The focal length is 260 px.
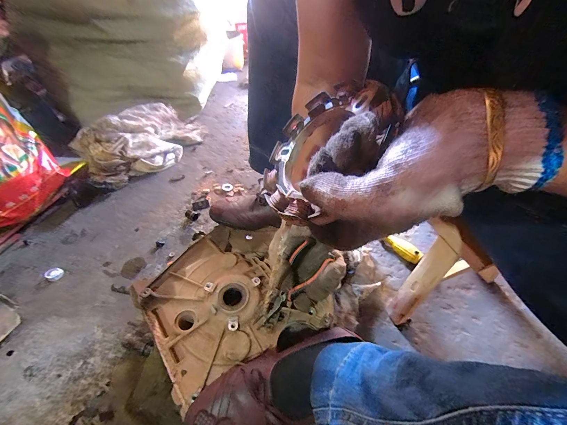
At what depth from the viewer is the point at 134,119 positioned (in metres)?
0.826

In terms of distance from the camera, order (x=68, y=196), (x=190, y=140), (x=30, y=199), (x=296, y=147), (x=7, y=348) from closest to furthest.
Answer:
(x=296, y=147), (x=7, y=348), (x=30, y=199), (x=68, y=196), (x=190, y=140)

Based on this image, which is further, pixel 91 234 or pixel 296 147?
pixel 91 234

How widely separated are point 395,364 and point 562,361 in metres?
0.441

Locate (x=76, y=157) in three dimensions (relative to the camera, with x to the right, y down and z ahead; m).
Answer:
(-0.604, -0.160, 0.765)

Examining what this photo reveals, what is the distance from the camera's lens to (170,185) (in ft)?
2.558

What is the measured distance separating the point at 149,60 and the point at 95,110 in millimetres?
247

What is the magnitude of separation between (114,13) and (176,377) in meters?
0.989

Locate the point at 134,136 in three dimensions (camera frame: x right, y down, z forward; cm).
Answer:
(-45.6, -23.1, 80.0)

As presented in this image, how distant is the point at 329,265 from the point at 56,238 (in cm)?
69.9

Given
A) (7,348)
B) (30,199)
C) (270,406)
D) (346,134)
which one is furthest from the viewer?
(30,199)

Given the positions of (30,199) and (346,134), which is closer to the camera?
(346,134)

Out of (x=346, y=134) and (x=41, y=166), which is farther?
(x=41, y=166)

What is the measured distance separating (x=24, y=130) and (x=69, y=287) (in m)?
0.439

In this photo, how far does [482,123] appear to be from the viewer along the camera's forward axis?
12.4 cm

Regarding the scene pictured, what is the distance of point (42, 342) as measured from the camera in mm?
511

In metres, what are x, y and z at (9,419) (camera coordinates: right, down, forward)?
(-0.450, 0.341, 0.431)

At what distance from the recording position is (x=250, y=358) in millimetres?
371

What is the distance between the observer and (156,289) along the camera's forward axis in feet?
1.420

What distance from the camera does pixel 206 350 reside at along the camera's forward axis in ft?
1.231

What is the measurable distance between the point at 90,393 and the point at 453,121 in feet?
2.101

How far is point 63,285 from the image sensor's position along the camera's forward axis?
23.04 inches

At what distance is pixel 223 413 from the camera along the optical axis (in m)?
0.302
